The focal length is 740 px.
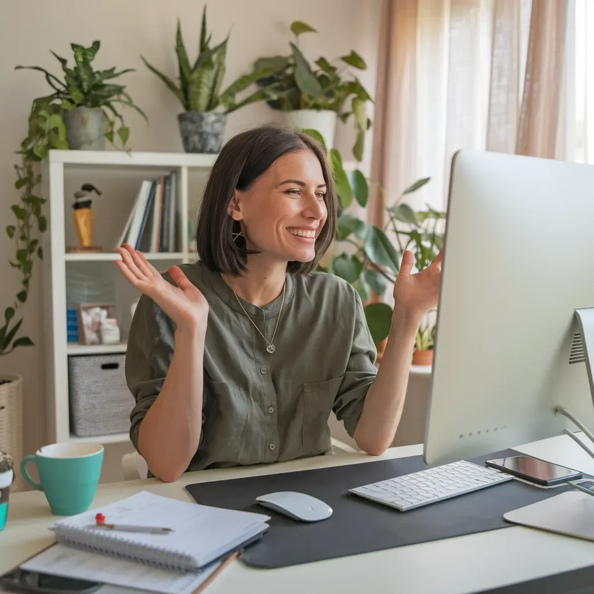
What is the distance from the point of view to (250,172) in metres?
1.46

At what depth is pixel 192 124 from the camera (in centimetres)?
282

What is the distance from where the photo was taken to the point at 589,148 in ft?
7.31

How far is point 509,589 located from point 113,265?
2471 millimetres

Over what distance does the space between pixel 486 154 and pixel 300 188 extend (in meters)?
0.62

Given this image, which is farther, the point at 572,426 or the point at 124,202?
the point at 124,202

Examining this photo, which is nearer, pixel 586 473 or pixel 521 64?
pixel 586 473

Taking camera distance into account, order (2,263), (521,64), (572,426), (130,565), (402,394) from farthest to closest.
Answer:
(2,263), (521,64), (402,394), (572,426), (130,565)

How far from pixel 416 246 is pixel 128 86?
1.34m

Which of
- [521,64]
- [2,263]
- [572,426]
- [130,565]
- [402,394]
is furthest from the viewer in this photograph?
[2,263]

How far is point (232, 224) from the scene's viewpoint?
149cm

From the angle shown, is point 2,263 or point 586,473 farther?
point 2,263

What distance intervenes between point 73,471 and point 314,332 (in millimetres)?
614

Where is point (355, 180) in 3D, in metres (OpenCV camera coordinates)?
(0.22, -0.44, 2.80)

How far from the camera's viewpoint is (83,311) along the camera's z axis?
9.08ft

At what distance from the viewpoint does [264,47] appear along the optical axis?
3207 millimetres

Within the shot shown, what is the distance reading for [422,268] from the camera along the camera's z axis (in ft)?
8.62

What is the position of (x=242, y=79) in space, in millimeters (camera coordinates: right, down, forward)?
(-216, -865, 2943)

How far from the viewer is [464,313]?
0.86 m

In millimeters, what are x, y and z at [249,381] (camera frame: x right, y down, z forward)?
(-90, 161, 1406)

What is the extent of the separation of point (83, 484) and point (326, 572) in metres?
0.37

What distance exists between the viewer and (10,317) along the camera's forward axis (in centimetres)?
275

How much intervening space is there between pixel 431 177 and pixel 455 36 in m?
0.53
